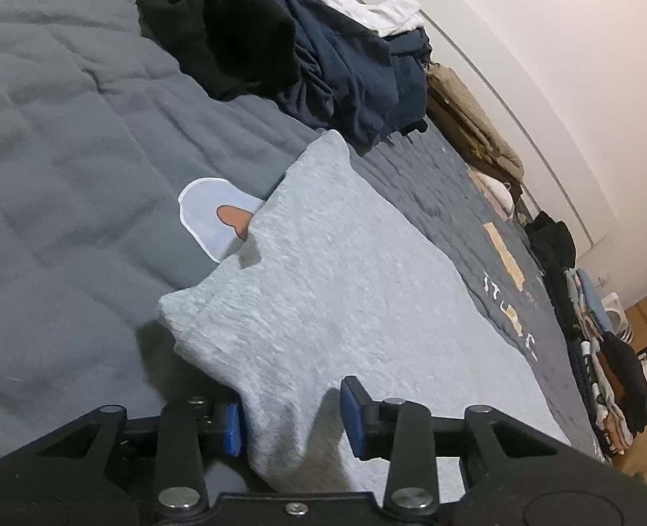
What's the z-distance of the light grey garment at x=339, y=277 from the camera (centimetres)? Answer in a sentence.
The light grey garment at x=339, y=277 is at a depth of 20.3 cm.
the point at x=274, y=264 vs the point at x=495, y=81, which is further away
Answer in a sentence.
For the point at x=274, y=264 versus the point at x=495, y=81, the deeper object is the point at x=495, y=81.
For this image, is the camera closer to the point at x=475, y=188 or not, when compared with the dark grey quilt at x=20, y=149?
Nope.
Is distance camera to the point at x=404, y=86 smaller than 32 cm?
Nope.
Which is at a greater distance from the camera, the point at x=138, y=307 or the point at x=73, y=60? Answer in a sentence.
Checking the point at x=138, y=307 against the point at x=73, y=60, the farther from the camera turns out to be the point at x=73, y=60.
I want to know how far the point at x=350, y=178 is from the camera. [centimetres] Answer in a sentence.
The z-distance from the camera to the point at x=350, y=178 is 30.6 cm.
